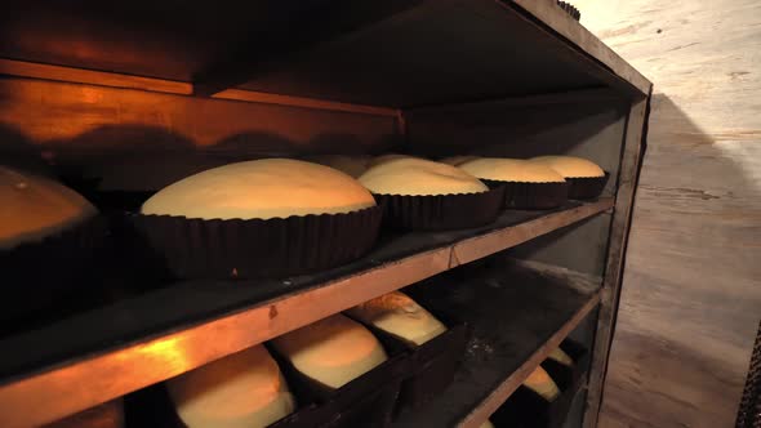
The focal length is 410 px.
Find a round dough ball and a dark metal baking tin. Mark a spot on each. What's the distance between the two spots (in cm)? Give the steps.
Round dough ball: at (261, 192), depth ≈ 38.4 cm
Dark metal baking tin: at (258, 243), depth ≈ 34.8 cm
Gap across the image ≈ 4.5 cm
Depth gap = 38.4 - 34.8 = 3.6 cm
Total distance = sqrt(gap across the image^2 + depth gap^2) = sqrt(4.5^2 + 3.6^2) = 5.8 cm
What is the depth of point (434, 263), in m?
0.455
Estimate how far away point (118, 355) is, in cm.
26.0
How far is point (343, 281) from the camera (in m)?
0.371
